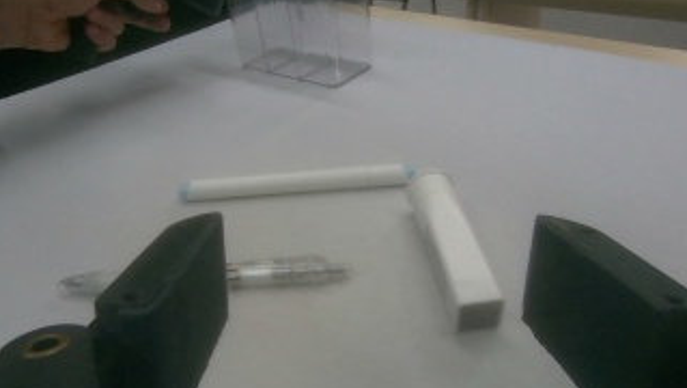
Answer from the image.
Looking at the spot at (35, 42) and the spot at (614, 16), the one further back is the spot at (614, 16).
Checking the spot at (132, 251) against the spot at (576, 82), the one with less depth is the spot at (132, 251).
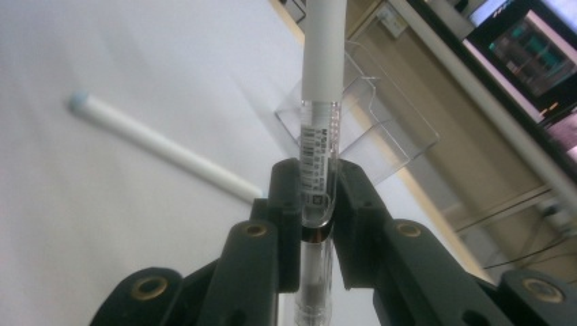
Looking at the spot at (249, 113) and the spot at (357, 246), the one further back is the spot at (249, 113).
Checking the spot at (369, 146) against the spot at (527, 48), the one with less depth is the spot at (369, 146).
